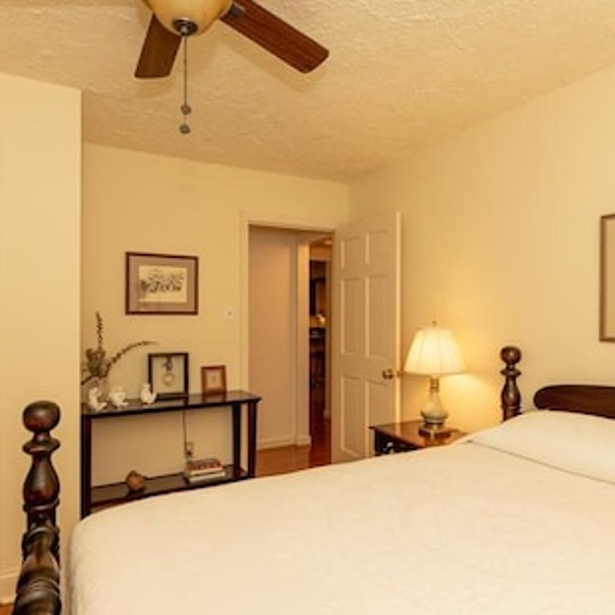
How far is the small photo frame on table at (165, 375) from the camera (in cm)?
356.4
